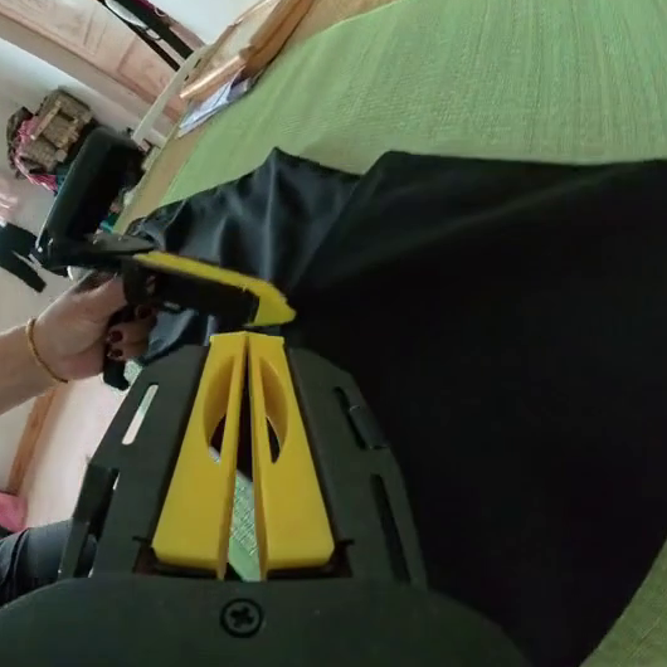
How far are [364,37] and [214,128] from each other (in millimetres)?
506

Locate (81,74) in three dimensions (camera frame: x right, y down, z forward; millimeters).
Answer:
(-1752, -2019, 1786)

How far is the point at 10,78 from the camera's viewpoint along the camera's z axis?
1.815 m

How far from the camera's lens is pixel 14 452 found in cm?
315.1

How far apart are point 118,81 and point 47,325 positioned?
2.927 meters

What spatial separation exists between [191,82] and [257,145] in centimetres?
71.7

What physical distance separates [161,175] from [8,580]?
116.2 cm

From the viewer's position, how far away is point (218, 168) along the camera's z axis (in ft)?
2.405

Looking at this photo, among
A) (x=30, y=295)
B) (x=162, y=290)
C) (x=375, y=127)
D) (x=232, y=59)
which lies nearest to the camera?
(x=162, y=290)

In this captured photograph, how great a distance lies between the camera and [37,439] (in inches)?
131.47

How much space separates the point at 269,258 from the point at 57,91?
3.251 m

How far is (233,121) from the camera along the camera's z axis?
81.5 cm

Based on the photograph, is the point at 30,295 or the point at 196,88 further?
the point at 30,295

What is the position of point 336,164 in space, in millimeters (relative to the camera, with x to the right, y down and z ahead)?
(12, -237, 474)

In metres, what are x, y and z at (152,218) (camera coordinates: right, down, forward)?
(-0.424, -0.286, 0.753)

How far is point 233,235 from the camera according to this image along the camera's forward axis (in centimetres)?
56.3

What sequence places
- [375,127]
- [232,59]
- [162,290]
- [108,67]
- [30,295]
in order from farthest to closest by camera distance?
[30,295], [108,67], [232,59], [375,127], [162,290]

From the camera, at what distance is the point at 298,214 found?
0.476 m

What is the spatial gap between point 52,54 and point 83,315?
3036 millimetres

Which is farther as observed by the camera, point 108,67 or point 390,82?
point 108,67

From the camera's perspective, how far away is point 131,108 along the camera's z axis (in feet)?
7.104

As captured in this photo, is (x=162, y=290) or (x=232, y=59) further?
(x=232, y=59)

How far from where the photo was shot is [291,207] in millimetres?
487
